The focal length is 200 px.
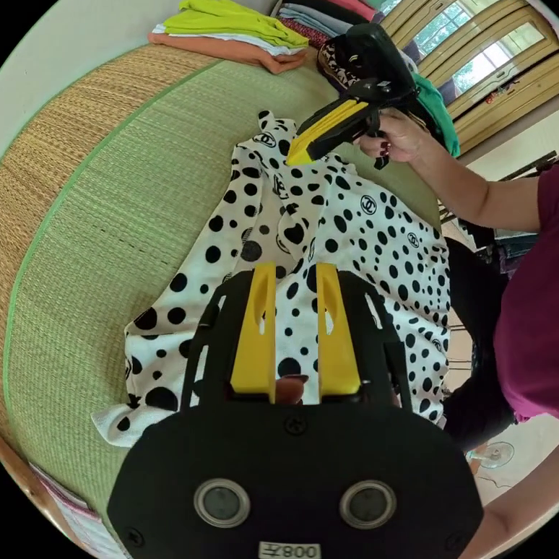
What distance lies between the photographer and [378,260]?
0.294 metres

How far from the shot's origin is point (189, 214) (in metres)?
0.208

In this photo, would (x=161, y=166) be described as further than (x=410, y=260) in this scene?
No

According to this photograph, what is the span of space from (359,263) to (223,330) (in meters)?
0.243

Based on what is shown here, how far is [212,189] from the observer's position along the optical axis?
8.81 inches

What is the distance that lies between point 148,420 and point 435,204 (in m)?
0.688

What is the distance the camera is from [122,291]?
6.57 inches

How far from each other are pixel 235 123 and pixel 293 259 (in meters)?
0.236

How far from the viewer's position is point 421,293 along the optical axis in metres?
0.318

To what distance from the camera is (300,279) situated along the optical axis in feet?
0.771

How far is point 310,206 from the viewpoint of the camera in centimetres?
26.1

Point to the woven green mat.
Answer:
[113, 208]

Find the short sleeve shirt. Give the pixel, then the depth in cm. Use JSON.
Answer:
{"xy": [322, 237], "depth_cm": 26.0}

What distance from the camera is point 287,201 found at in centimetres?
25.2

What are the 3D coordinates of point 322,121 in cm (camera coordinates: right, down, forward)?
(4.1, -16.1, 16.6)

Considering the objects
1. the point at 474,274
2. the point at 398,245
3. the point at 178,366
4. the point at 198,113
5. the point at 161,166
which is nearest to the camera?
the point at 178,366

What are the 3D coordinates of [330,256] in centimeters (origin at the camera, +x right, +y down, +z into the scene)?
(6.6, -3.1, 25.8)

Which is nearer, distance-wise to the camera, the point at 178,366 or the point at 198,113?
the point at 178,366

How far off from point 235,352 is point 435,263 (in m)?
0.436
